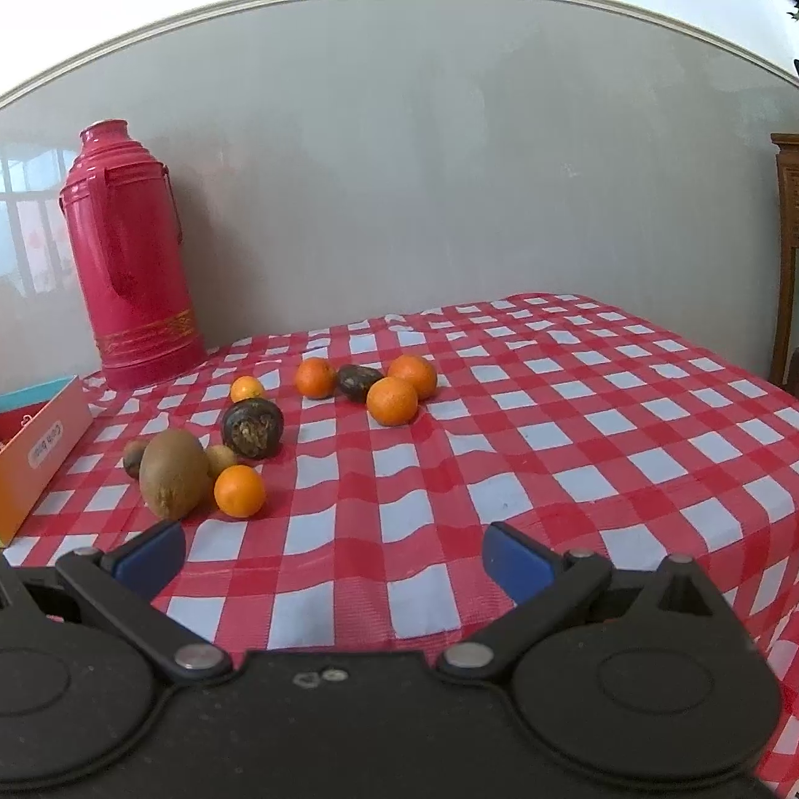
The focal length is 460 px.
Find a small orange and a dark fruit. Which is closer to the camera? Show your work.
Small orange: at (240, 487), depth ≈ 26.6 cm
Dark fruit: at (253, 423), depth ≈ 33.0 cm
Comparison: 26.6 < 33.0
Closer to the camera: small orange
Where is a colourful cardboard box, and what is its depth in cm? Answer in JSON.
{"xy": [34, 434], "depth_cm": 34.5}
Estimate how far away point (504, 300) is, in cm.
66.2
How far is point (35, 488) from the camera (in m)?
0.331
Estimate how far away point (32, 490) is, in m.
0.325
